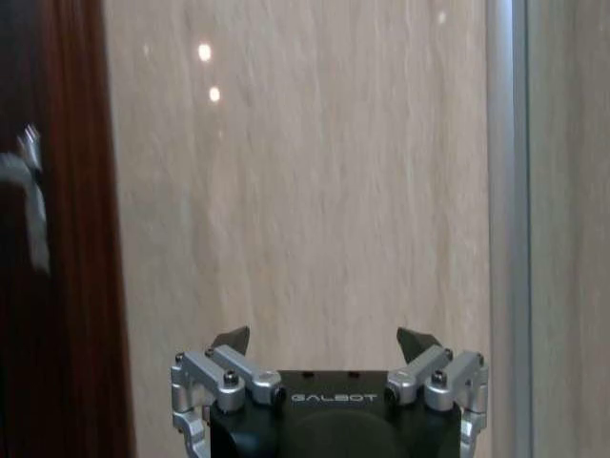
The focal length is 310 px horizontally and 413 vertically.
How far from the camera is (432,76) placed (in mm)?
404

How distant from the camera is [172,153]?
0.338 metres

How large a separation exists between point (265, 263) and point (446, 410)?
27.2 centimetres

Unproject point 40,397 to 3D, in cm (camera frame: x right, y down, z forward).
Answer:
(-29.7, 13.4, 32.9)

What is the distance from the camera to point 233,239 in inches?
14.01

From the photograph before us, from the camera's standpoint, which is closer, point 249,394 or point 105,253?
point 249,394

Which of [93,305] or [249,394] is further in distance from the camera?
[93,305]

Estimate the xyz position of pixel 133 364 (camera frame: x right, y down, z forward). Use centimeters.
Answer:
(-19.8, 10.9, 33.7)

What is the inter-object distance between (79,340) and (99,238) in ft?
0.274

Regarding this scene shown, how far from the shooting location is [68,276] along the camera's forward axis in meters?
0.311

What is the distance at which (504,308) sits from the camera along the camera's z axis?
43.4 centimetres

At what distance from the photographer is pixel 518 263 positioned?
418 mm

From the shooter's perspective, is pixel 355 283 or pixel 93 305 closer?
pixel 93 305

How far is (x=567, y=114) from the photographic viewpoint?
0.378 meters

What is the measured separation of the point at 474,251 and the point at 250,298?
31.5 centimetres

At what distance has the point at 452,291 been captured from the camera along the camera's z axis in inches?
16.75

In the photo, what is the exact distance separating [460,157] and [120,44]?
0.431 m

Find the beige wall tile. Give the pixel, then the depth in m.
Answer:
(305,191), 0.373 m
